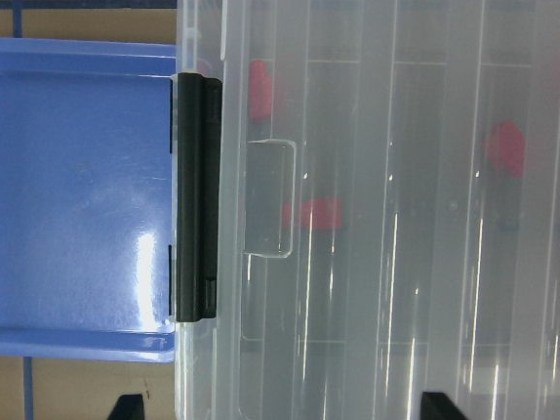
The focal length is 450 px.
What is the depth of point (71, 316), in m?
0.508
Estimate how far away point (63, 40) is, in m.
0.462
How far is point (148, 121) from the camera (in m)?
0.491
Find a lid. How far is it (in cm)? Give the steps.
Pixel: (62, 162)
Endpoints: (61, 357), (63, 41)
Span in the image = √((63 - 61)² + (357 - 41)²) = 316 px
Physical span ≈ 33.1 cm
Distance = focal length · physical span / span in the image = 450 · 33.1 / 316 = 47.1 cm
